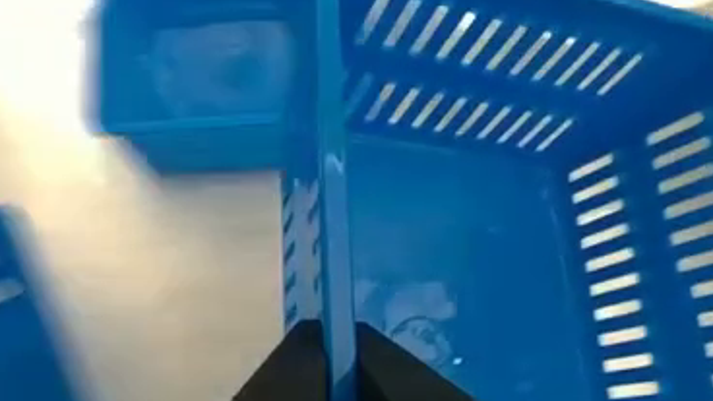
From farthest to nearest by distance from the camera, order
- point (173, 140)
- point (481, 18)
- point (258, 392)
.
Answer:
point (173, 140) → point (481, 18) → point (258, 392)

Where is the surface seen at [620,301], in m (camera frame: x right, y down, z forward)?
(0.076, 0.030, 0.192)

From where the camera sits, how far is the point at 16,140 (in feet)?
1.004

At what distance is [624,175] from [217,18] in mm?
226

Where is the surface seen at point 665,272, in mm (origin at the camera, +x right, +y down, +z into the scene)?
(84, 20, 183)

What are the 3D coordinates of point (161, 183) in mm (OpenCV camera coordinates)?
(-99, -9, 310)

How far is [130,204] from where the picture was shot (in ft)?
0.991

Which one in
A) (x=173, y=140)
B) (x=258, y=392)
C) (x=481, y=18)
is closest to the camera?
(x=258, y=392)

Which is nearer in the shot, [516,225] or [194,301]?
[516,225]

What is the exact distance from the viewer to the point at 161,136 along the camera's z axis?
0.254 meters

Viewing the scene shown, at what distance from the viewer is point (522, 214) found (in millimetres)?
204

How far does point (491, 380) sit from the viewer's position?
0.174 m

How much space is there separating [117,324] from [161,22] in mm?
160

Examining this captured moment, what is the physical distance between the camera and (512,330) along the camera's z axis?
184 millimetres

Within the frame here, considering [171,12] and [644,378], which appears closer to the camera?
[644,378]

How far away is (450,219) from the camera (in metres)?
0.190

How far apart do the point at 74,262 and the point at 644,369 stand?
0.776 feet

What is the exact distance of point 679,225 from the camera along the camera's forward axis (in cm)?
18.2

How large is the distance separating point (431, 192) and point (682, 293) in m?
0.072

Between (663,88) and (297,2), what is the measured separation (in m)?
0.209

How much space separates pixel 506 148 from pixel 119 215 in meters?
0.189

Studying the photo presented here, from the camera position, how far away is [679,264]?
18.1cm
